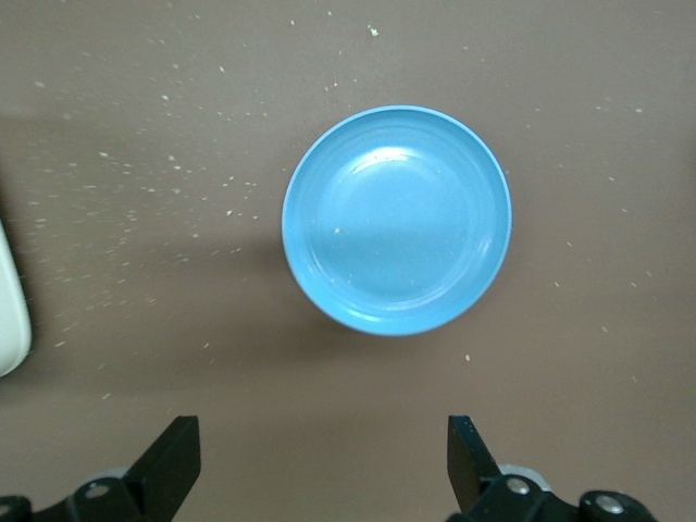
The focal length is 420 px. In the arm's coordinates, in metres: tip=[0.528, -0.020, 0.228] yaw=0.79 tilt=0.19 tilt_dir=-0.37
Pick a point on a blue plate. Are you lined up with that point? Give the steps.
Blue plate: pixel (396, 218)
Going straight down, the gripper lands at: (320, 270)
Gap right in the picture ≈ 0.070 m
Gap up in the picture ≈ 0.044 m
Picture right, in the arm's axes = (cos(yaw), sin(yaw)) = (cos(0.79), sin(0.79)) = (0.704, 0.710)
Picture up, in the arm's axes = (-sin(yaw), cos(yaw)) = (-0.710, 0.704)
Move = gap right * picture right + gap up * picture up = 0.070 * (0.704, 0.710) + 0.044 * (-0.710, 0.704) = (0.018, 0.081) m
New position = tip + move = (0.528, -0.020) + (0.018, 0.081) = (0.546, 0.061) m
Distance to move = sqrt(0.018^2 + 0.081^2) = 0.083 m
Lined up (within 0.02 m)? 0.083 >= 0.02, so no
